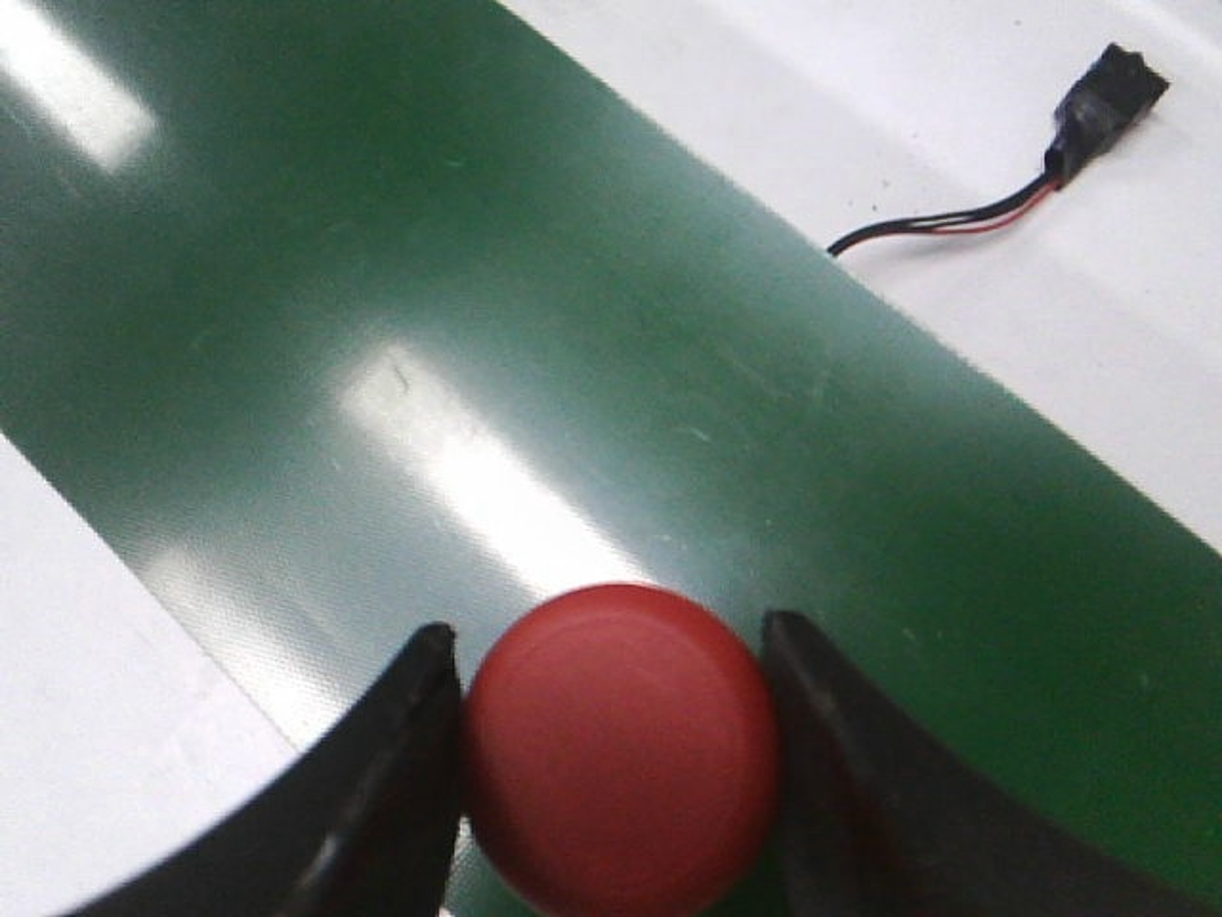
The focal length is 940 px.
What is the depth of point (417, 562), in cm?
19.3
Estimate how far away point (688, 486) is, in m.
0.192
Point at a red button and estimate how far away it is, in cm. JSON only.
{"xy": [621, 721], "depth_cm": 10.3}
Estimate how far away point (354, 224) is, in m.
0.213
